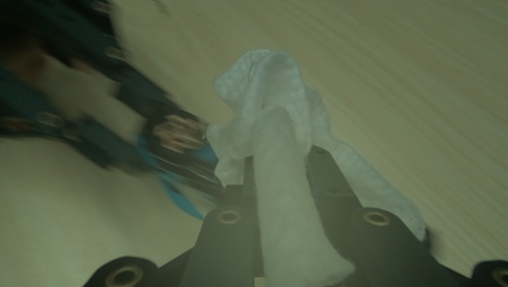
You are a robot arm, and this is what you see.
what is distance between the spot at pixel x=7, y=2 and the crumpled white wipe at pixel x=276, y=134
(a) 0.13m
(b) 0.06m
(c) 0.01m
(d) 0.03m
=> a
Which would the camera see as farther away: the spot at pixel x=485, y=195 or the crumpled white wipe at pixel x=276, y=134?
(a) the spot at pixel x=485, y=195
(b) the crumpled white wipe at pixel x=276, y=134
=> a
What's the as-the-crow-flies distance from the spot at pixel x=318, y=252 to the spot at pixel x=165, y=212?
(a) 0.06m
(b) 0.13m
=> b
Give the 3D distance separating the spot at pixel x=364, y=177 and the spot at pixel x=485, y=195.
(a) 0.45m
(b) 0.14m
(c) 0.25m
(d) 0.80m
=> b
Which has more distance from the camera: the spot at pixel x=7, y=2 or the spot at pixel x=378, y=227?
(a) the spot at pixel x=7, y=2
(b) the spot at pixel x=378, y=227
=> a
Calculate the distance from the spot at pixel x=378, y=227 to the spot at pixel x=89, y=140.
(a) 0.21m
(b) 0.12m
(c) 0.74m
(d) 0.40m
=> b
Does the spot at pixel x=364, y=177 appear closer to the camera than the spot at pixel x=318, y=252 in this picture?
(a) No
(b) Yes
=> a
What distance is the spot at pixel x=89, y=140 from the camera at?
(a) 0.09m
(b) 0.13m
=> b
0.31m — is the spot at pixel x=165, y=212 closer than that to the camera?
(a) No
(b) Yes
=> b
